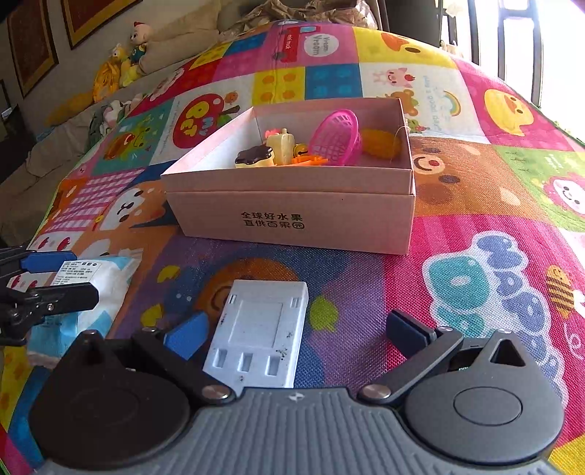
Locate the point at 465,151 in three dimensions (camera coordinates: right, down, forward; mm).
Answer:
(226, -130, 296)

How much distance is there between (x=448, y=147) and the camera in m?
0.305

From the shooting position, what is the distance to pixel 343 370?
138 millimetres

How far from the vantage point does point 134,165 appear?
46.6 centimetres

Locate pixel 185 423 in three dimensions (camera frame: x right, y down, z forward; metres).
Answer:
(-0.023, 0.037, 0.046)

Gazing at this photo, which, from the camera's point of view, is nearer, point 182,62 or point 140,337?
point 140,337

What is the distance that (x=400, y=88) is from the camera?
38.1 centimetres

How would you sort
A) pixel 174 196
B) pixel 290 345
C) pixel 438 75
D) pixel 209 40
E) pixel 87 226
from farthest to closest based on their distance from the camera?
pixel 209 40, pixel 438 75, pixel 87 226, pixel 174 196, pixel 290 345

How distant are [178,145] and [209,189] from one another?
0.331m

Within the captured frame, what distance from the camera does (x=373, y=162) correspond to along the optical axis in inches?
11.31

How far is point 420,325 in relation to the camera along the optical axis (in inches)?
3.99

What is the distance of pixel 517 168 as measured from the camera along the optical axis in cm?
26.5

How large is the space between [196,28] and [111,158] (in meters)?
0.946

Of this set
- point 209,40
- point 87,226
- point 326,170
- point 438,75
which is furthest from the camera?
point 209,40

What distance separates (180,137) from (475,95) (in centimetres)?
55.5

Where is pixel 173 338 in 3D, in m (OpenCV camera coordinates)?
(-0.046, 0.034, 0.092)

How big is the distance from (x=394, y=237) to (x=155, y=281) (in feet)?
0.643

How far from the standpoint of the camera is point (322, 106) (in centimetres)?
29.6

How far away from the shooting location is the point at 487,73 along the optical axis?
367 millimetres

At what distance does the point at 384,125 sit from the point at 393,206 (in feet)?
0.582

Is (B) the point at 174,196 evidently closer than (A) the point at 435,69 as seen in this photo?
Yes

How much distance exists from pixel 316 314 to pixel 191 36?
1383 mm

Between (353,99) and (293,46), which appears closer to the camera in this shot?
(353,99)
